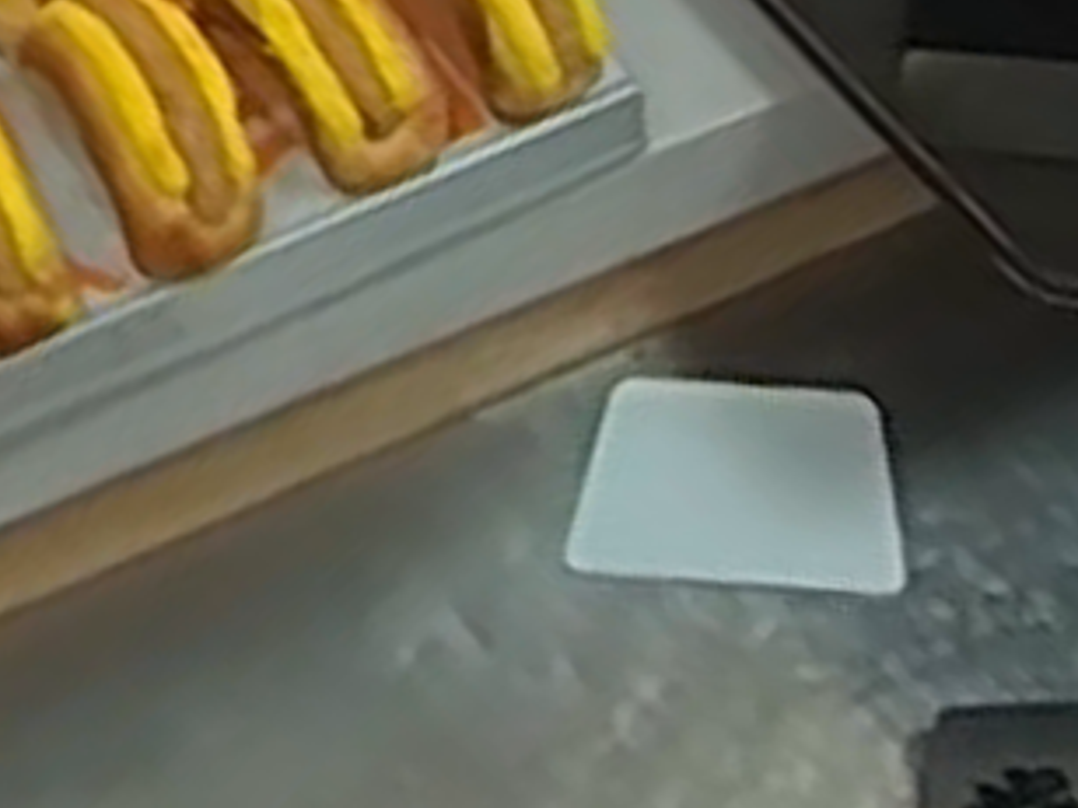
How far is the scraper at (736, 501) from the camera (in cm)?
103.9
